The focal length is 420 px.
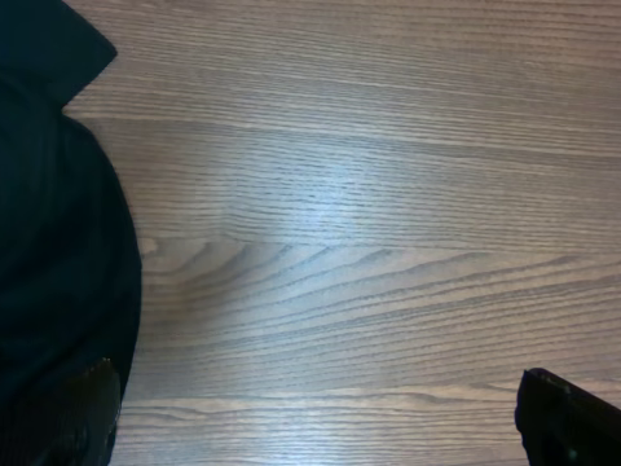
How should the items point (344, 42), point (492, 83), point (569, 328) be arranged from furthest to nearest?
point (569, 328) → point (492, 83) → point (344, 42)

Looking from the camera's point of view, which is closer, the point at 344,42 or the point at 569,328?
the point at 344,42

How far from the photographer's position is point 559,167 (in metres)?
0.382

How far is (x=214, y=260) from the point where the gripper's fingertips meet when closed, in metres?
0.244

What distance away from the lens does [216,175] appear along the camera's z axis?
32.4 centimetres

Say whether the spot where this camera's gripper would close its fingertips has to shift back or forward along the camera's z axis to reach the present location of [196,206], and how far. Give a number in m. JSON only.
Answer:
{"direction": "forward", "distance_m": 0.227}

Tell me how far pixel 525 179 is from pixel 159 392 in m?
0.359

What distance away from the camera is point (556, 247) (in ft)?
1.266

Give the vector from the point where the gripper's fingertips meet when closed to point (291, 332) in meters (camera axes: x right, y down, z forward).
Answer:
(-0.017, 0.046, 0.246)

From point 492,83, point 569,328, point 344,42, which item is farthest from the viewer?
point 569,328

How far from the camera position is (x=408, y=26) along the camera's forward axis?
0.348m

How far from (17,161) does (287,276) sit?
0.671ft

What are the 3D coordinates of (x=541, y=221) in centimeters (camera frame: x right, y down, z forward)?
(21.3, -1.0, 38.1)

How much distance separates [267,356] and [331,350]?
0.054m

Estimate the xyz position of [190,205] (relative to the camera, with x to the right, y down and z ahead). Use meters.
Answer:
(-0.091, -0.021, 0.322)

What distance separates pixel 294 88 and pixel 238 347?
0.686 feet

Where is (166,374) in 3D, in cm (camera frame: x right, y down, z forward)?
(-11.0, 10.9, 32.4)

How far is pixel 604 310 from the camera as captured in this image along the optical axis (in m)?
0.400

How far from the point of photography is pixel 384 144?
0.349m

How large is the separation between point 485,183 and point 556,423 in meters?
0.320

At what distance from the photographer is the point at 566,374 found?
0.394 m

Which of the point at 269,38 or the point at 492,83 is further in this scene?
the point at 492,83

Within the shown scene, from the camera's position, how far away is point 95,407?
0.285 feet

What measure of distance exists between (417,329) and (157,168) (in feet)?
0.818

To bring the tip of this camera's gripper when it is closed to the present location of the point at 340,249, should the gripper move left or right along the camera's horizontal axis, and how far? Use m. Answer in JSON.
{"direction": "right", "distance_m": 0.024}

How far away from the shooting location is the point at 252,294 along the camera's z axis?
334 millimetres

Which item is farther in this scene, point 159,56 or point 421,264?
point 421,264
